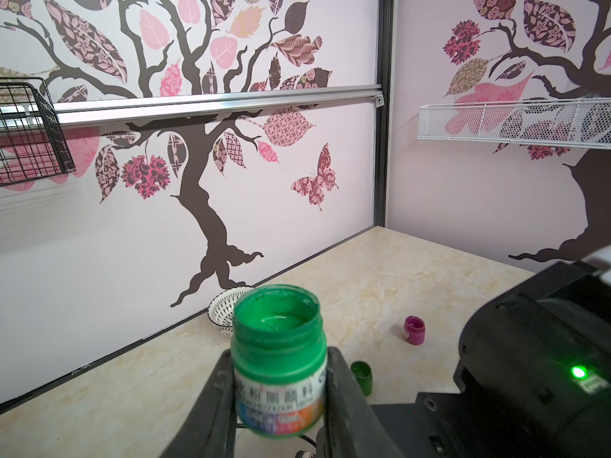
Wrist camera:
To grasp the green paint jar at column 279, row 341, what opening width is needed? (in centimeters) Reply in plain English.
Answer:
Roughly 2.9 cm.
